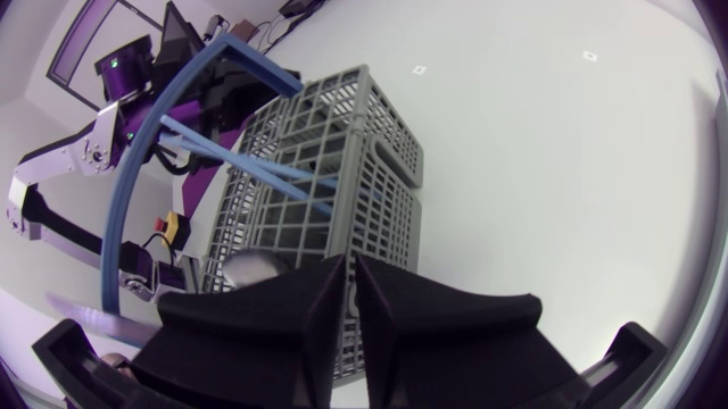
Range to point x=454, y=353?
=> Estimated at 3.9 cm.
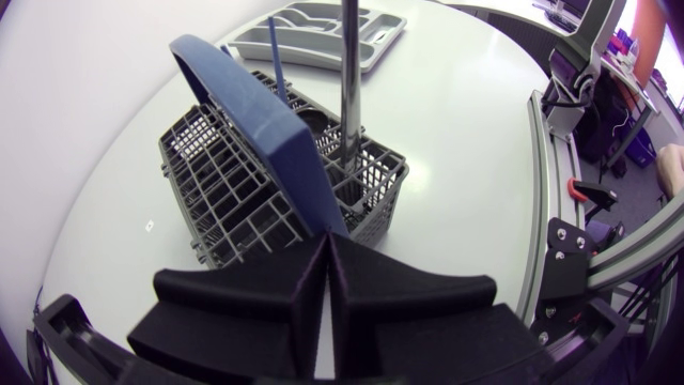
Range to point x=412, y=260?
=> Estimated at 24.1 cm.
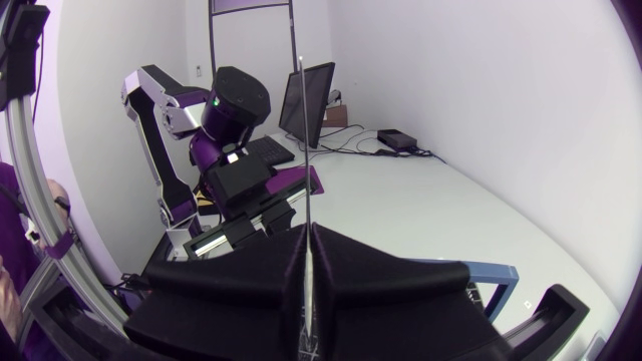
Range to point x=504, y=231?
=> Estimated at 42.9 cm.
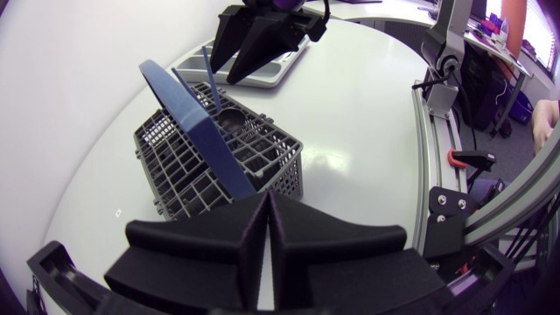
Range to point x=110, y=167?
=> Estimated at 40.1 cm.
